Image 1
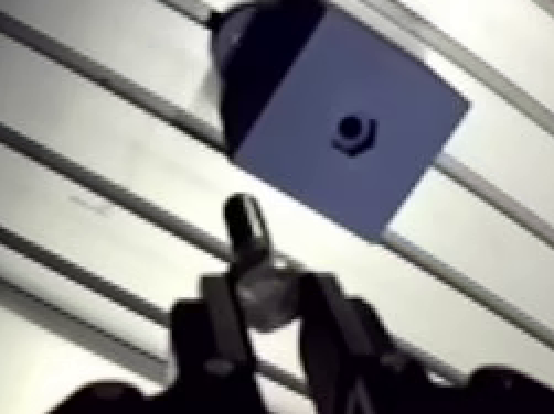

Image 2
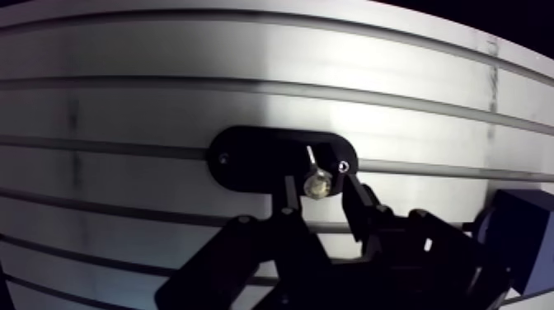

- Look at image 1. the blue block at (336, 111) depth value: 34 cm
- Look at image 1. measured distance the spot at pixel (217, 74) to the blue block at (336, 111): 8 cm
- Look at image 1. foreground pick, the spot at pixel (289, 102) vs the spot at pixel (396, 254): the spot at pixel (289, 102)
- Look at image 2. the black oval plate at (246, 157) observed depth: 21 cm
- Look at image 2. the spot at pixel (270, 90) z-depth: 22 cm
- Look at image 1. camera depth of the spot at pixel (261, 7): 38 cm
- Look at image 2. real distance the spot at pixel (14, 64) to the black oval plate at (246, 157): 22 cm
